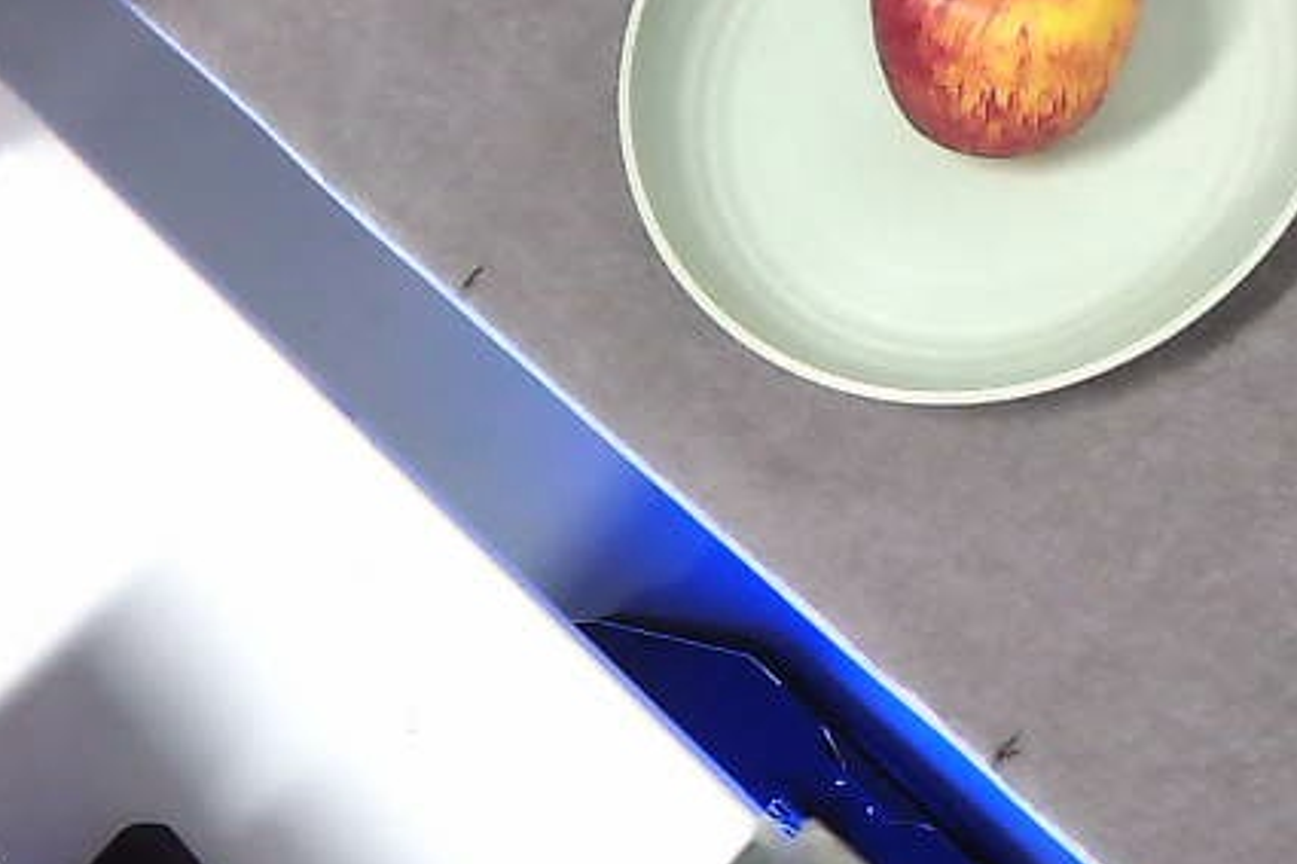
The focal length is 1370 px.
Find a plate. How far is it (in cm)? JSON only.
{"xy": [798, 215], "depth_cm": 40.6}
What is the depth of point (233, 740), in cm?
41.4
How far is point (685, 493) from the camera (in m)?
0.403
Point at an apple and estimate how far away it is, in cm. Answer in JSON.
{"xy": [1008, 4], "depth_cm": 33.1}
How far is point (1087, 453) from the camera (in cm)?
37.9
